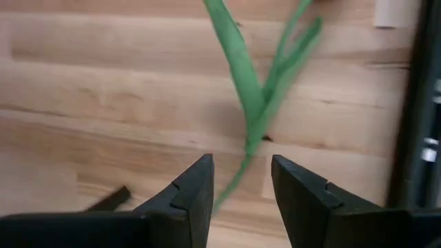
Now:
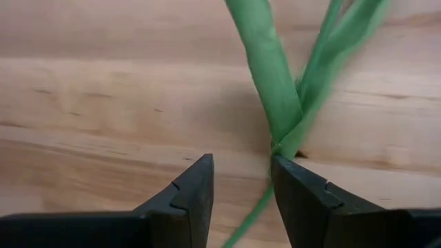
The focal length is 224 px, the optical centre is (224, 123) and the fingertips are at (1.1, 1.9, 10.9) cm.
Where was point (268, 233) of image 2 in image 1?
[246, 194]
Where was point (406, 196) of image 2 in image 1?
[337, 167]
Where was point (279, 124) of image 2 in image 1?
[252, 116]
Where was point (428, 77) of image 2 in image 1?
[346, 90]
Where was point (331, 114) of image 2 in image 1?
[286, 112]
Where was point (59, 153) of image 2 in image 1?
[94, 137]
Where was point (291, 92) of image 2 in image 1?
[260, 96]
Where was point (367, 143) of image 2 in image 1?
[311, 131]
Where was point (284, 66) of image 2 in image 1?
[255, 79]
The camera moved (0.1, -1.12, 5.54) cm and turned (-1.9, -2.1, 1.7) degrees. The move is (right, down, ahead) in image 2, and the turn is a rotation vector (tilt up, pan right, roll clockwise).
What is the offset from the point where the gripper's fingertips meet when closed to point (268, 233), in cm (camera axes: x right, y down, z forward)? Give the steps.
In image 1: (246, 194)
Lens distortion: small
Corrected for the turn = (246, 194) rotated by (1.9, 2.1, -1.7) degrees = (256, 185)
Disparity in y = 185 - 233 = -48 px
Pixels from centre = 185 - 123 = 62 px
Depth = (focal length * move down - pixels from centre * move ahead) / disparity = (224 * (-1.12) - 62 * 5.54) / (-48) = (-250.88 - 343.48) / (-48) = -594.36 / (-48) = 12.4 cm
Right of the camera = (x - centre x) * depth / focal length = (268 - 224) * 12.4 / 224 = 2.4 cm
Down from the camera = (y - centre y) * depth / focal length = (233 - 123) * 12.4 / 224 = 6.1 cm
Offset = (right, down, depth) - fingertips = (2.4, 6.1, 12.4) - (1.1, 1.9, 10.9) = (1.3, 4.2, 1.5) cm
Between the fingers? no
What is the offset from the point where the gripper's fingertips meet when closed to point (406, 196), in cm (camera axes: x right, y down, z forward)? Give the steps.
In image 1: (337, 167)
Lens distortion: small
Corrected for the turn = (337, 167) rotated by (1.9, 2.1, -1.7) degrees = (348, 157)
Disparity in x = 348 - 406 = -58 px
Pixels from centre = 348 - 224 = 124 px
Depth = (focal length * move right - pixels from centre * move ahead) / disparity = (224 * 0.1 - 124 * 5.54) / (-58) = (22.4 - 686.96) / (-58) = -664.56 / (-58) = 11.5 cm
Right of the camera ≈ 9.5 cm
Down from the camera ≈ 3.8 cm
Offset = (right, down, depth) - fingertips = (9.5, 3.8, 11.5) - (1.1, 1.9, 10.9) = (8.4, 1.9, 0.6) cm
Between the fingers? no
